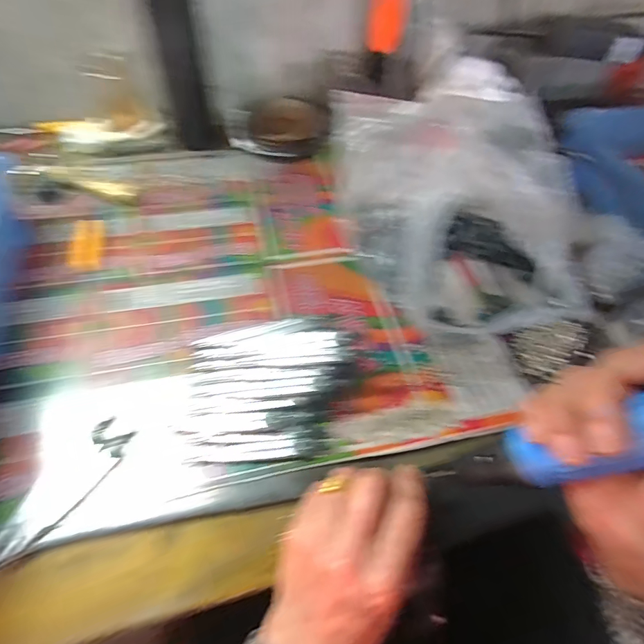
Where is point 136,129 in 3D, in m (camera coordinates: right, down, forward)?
(-0.258, -0.268, 0.550)

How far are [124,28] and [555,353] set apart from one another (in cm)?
61.5

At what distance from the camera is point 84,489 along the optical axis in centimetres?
28.9

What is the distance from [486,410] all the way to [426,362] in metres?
0.067

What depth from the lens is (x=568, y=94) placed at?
626mm

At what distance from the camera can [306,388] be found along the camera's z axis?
33.2 centimetres

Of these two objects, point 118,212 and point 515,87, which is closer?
point 118,212

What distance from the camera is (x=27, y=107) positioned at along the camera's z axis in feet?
1.969

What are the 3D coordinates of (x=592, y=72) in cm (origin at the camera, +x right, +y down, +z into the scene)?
(41.0, -37.8, 60.0)

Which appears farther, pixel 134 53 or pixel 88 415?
pixel 134 53

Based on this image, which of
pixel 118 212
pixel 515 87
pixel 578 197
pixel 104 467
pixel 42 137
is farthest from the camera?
pixel 515 87

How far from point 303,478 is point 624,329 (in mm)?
348

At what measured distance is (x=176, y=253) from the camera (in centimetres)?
44.7

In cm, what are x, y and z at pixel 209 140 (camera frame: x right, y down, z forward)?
(-15.9, -25.6, 55.8)

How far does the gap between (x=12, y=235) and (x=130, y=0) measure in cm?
30.6

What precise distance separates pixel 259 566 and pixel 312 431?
0.100 m

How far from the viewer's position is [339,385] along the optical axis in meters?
0.324

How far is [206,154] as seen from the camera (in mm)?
555

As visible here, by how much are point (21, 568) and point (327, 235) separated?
0.395 metres

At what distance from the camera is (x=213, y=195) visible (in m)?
0.508

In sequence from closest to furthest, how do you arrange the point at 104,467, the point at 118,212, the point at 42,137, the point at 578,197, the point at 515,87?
the point at 104,467 < the point at 578,197 < the point at 118,212 < the point at 42,137 < the point at 515,87

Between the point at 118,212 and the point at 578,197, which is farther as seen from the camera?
the point at 118,212

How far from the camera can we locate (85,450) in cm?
30.4
